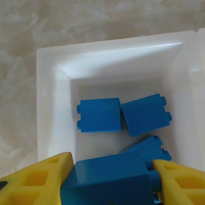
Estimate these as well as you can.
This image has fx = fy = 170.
**Which of these is closer to the viewer: the blue brick at <108, 175> or pixel <35, 61>? Answer in JSON.**
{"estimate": "blue brick at <108, 175>"}

**What's the camera's distance to pixel <187, 178>? In millimeters, please. Answer in JSON.**
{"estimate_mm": 67}

**Please tell me the depth of pixel <40, 138> as seen from the camera. In millimeters, please. Answer in JSON.**
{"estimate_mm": 121}

**Along the viewing direction, how far away is pixel <113, 172>? In millimeters, please. Answer in JSON.**
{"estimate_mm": 74}

**Judging by depth only, is pixel <31, 79> nearer to the viewer than pixel <83, 46>? Answer in JSON.**
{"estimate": false}

